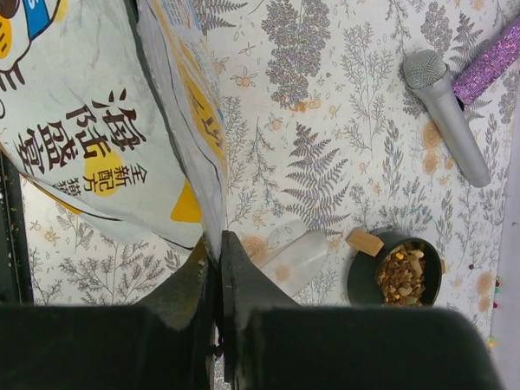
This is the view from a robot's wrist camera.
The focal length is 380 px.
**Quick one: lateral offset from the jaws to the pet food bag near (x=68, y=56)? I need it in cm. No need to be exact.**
Left 6 centimeters

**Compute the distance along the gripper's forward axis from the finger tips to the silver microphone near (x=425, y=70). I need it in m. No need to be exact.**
~0.32 meters

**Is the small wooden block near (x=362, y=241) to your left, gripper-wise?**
No

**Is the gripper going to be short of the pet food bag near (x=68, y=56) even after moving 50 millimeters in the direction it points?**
Yes

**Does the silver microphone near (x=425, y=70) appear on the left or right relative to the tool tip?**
Right

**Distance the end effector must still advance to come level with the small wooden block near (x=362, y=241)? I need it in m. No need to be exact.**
~0.17 meters

